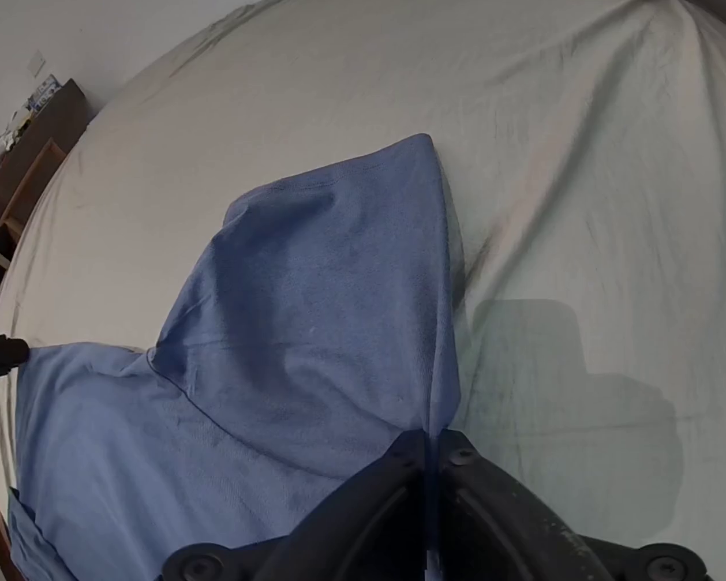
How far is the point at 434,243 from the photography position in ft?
0.509

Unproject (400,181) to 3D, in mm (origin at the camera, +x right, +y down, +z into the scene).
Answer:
(20, -64, 184)

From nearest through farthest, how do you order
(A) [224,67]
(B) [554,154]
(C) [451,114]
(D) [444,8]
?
1. (B) [554,154]
2. (C) [451,114]
3. (D) [444,8]
4. (A) [224,67]

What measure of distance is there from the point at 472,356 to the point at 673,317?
111 millimetres

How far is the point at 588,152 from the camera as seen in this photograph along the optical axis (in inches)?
6.67

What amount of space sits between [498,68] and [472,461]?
31.1 cm

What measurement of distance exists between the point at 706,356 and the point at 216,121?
1.650 ft

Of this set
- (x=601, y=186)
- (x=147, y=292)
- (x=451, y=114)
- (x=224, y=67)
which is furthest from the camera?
(x=224, y=67)

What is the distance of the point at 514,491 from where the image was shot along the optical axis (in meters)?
0.063

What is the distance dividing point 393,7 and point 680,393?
0.595 metres

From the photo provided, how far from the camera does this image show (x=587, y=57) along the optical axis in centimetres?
21.5

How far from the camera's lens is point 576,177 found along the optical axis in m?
0.164

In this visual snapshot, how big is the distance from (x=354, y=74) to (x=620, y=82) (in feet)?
0.863

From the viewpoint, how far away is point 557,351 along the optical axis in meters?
0.131

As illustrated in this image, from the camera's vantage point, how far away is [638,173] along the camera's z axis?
0.495ft

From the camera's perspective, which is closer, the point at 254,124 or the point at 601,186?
the point at 601,186

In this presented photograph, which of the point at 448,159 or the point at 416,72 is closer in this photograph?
the point at 448,159

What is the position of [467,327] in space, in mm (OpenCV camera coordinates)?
(50, 18, 151)

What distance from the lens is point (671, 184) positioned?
13.9 cm

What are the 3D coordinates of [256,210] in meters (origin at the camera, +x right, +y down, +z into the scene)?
(-0.070, -0.051, 0.204)

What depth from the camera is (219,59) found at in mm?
526

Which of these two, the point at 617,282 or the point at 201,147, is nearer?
the point at 617,282

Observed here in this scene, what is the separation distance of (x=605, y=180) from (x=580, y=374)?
0.126 meters
